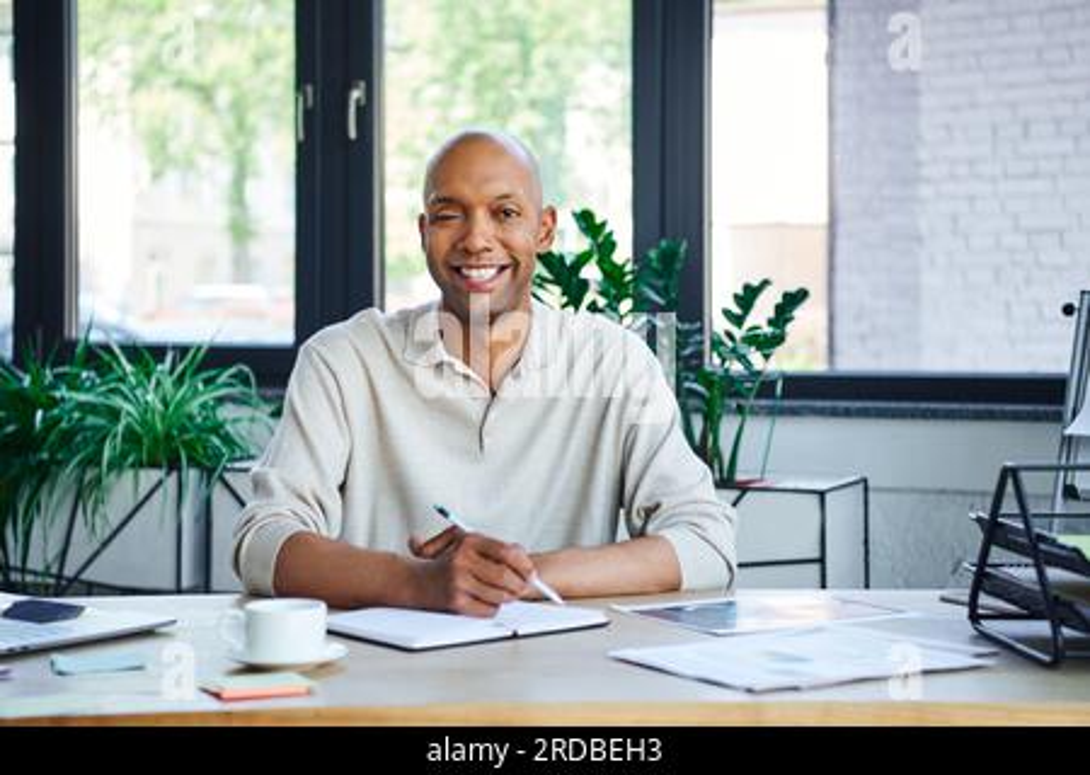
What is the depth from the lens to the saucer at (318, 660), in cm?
154.3
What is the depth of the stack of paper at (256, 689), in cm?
144.5
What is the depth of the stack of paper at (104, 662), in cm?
155.7
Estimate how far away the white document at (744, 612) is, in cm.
185.3
